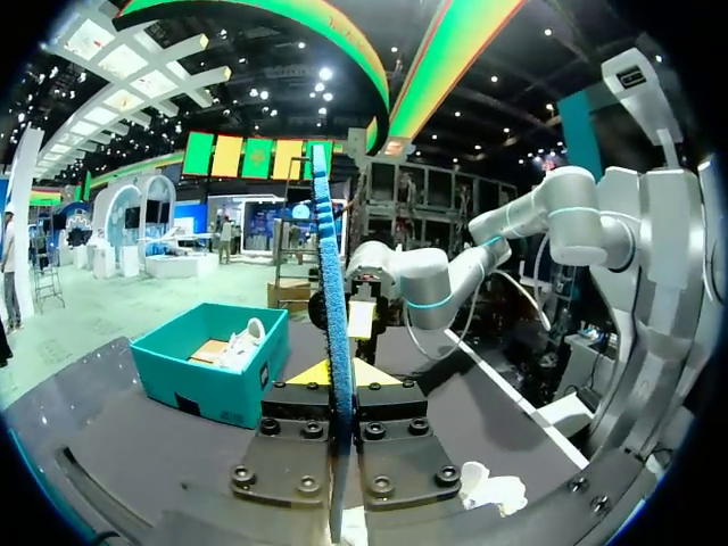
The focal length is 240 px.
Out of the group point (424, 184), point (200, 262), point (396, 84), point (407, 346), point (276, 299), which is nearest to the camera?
point (407, 346)

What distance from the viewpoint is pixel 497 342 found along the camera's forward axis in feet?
7.77

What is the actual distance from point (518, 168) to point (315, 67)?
18.773ft

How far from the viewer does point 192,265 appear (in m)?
4.48

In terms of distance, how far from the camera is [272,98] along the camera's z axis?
177.24 inches

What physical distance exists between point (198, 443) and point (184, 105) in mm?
7262

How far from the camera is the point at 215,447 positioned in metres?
0.29

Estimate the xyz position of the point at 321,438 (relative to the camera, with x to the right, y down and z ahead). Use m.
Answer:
(-0.011, 0.055, 0.065)

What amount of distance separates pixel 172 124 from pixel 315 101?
4.41m

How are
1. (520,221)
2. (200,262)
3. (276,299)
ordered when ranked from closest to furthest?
1. (520,221)
2. (276,299)
3. (200,262)

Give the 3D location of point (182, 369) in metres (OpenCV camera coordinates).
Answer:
(-0.323, 0.184, 0.338)

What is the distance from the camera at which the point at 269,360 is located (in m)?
0.51

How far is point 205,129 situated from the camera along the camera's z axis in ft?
16.98

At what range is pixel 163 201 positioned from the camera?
14.718 ft

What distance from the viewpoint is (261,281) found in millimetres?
4955

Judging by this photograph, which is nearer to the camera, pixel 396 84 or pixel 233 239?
pixel 396 84

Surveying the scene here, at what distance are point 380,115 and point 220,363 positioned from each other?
541.6cm

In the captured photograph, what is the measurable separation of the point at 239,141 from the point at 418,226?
6.16 metres

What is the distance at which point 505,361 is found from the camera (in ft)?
6.41

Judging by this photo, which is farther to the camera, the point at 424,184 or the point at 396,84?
the point at 396,84

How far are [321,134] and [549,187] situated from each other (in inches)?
274.66

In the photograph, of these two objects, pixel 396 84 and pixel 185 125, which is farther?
pixel 185 125

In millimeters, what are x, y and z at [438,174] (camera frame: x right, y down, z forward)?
(845, -978, 2201)
